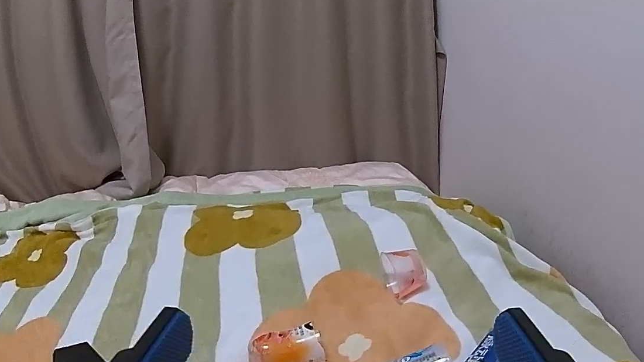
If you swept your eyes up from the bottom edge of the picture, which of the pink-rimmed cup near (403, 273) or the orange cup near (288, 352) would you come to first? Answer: The orange cup.
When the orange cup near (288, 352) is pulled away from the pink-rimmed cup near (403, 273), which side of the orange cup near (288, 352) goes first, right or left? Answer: Left.
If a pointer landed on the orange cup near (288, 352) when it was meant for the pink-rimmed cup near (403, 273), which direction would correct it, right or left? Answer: Right.
